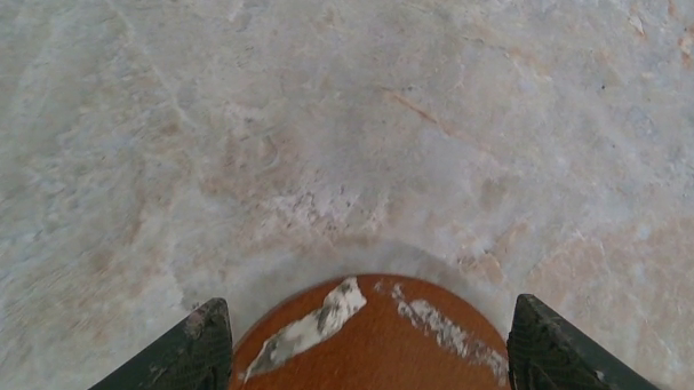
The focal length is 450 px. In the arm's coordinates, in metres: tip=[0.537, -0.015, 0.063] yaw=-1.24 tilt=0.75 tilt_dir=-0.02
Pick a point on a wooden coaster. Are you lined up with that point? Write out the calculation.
Wooden coaster: at (366, 372)
Going straight down, the gripper lands at: (325, 304)
Offset right in the image ≈ 0.013 m
Offset up in the image ≈ -0.020 m
Image right, in the arm's axes = (cos(yaw), sin(yaw)) = (cos(-1.24), sin(-1.24)) = (0.325, -0.946)
Image up, in the arm's axes = (-sin(yaw), cos(yaw)) = (0.946, 0.325)
Move = offset right * image right + offset up * image up = 0.013 * (0.325, -0.946) + (-0.020) * (0.946, 0.325) = (-0.015, -0.019) m
New position = tip + move = (0.537, -0.015) + (-0.015, -0.019) = (0.522, -0.034) m
Distance to move = sqrt((-0.015)^2 + (-0.019)^2) = 0.024 m
Lined up (within 0.02 m)? 0.024 >= 0.02, so no
